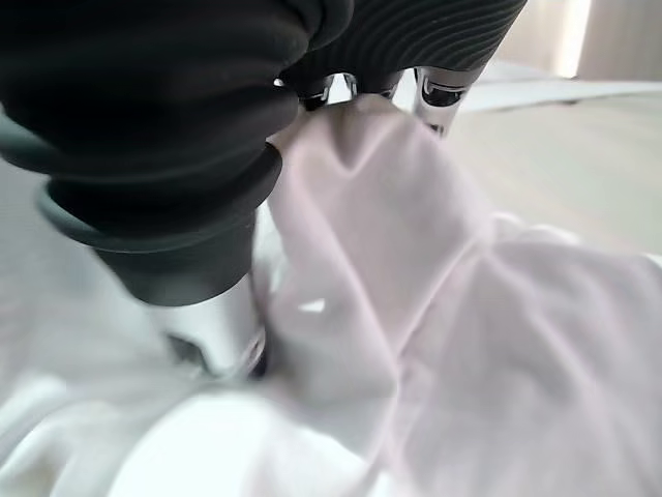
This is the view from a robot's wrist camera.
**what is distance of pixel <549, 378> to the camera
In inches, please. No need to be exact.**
5in

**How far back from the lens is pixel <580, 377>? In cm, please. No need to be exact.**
12cm

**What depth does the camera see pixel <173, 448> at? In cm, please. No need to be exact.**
10cm

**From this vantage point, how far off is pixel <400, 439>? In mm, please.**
106mm

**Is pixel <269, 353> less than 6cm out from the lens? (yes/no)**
no

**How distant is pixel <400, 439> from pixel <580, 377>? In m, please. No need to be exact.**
0.07m

